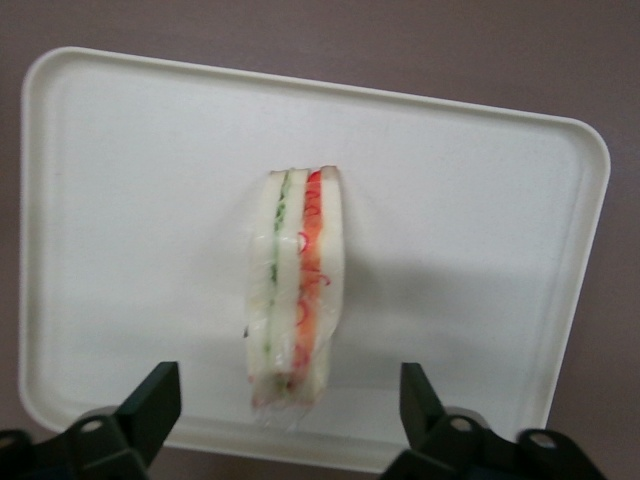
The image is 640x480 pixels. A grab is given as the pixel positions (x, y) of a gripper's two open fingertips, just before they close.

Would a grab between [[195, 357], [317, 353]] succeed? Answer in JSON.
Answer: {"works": false, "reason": "finger_hits_object"}

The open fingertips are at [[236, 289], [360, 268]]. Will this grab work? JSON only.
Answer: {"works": true}

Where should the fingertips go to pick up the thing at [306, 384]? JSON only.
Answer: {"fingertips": [[233, 291], [359, 292]]}

